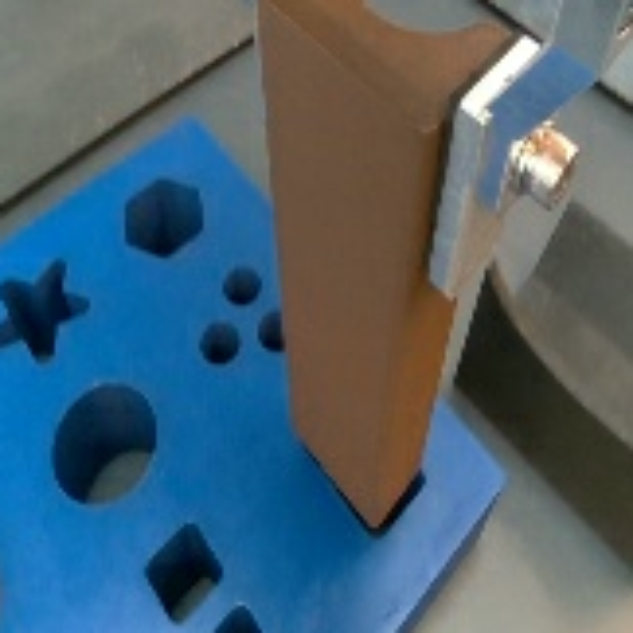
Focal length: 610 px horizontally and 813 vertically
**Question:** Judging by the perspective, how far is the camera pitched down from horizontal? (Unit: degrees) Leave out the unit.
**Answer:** 54

